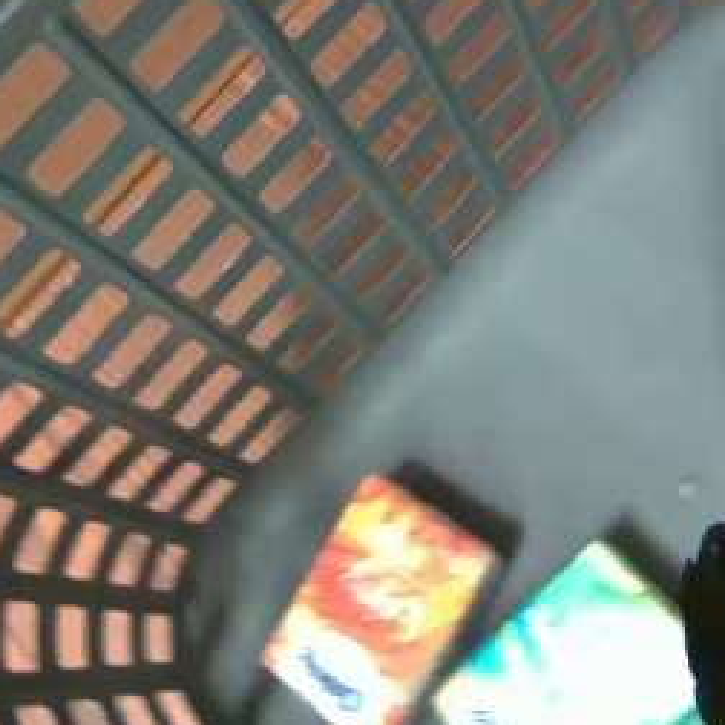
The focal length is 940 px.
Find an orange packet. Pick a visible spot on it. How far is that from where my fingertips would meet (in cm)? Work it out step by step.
Where the fingertips would meet: at (307, 579), depth ≈ 9.5 cm
Orange packet: at (398, 576), depth ≈ 30.9 cm
Forward = object depth − fingertip depth = 30.9 − 9.5 = 21.4 cm
Right of the fingertips ≈ 2.8 cm
Down from the fingertips ≈ 7.5 cm
Straight-line distance = √(forward² + right² + down²) = √(21.4² + 2.8² + 7.5²) = 22.8 cm
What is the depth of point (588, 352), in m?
0.343
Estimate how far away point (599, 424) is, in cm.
33.3
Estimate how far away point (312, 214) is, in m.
0.296
